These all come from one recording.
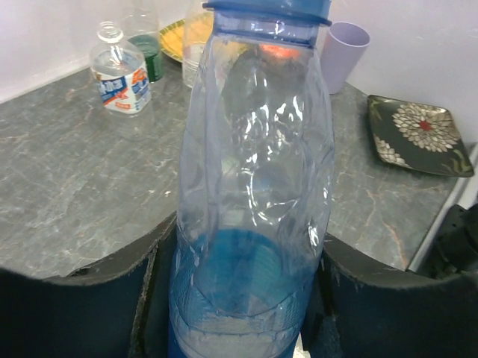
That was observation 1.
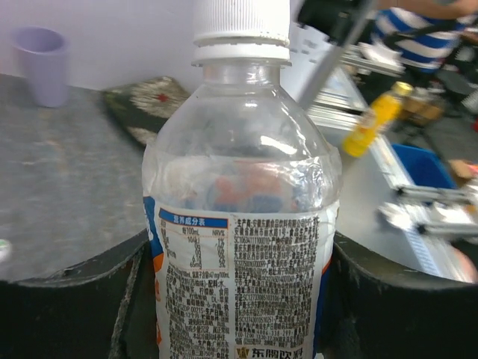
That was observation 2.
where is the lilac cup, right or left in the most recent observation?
left
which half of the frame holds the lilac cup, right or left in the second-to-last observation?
right
